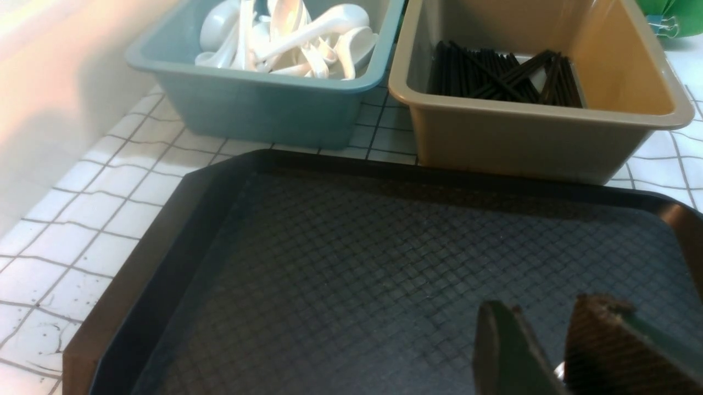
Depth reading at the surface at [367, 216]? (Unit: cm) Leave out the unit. 42
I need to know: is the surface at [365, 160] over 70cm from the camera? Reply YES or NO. NO
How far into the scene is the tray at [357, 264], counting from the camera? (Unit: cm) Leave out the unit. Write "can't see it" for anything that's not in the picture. 39
